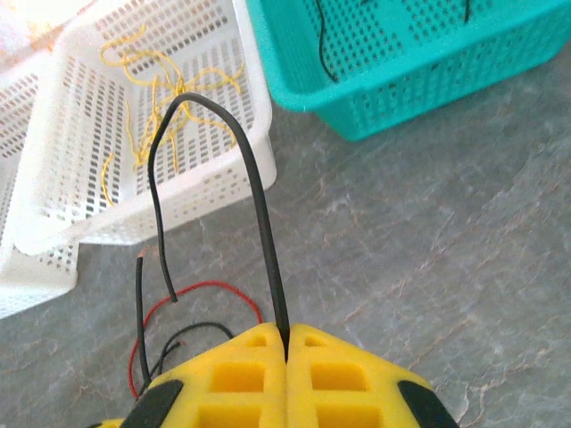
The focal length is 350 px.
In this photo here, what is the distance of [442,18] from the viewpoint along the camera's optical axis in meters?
0.355

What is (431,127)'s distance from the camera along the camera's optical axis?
31.4cm

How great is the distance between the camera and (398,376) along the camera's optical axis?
6.5 cm

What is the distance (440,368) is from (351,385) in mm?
203

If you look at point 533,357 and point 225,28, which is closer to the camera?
point 533,357

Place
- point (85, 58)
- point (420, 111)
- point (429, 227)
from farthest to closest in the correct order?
1. point (85, 58)
2. point (420, 111)
3. point (429, 227)

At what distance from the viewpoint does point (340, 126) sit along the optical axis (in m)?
0.297

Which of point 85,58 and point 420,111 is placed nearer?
point 420,111

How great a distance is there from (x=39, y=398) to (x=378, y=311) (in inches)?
14.33

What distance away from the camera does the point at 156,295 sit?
1.174ft

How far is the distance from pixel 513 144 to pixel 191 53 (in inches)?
16.67

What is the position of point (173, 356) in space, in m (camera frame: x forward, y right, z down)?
(0.322, -0.107, 0.135)

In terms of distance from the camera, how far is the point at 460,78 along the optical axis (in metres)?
0.275

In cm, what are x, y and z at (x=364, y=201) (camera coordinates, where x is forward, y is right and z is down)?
(31.0, 6.7, -0.8)

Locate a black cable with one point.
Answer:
(258, 205)

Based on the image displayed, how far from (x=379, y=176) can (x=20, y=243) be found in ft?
1.067

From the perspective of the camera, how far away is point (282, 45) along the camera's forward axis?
1.001ft

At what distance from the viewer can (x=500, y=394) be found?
0.724 ft
